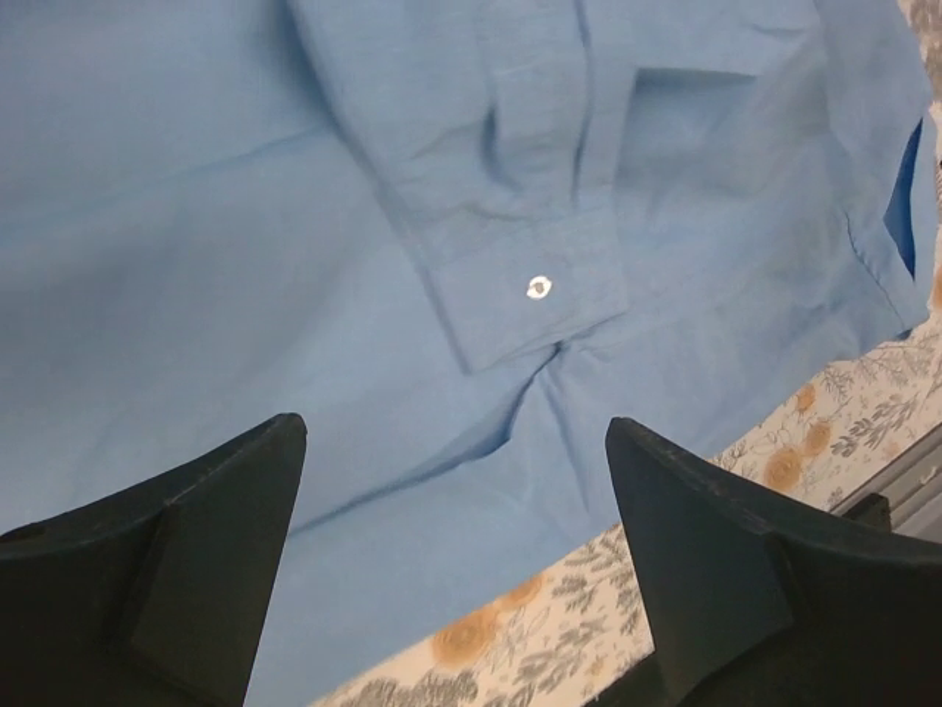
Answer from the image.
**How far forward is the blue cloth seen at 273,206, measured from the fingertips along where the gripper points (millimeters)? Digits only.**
119

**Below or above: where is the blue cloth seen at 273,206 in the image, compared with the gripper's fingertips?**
Above

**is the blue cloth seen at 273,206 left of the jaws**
Yep

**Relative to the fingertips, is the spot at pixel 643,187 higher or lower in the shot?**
Higher

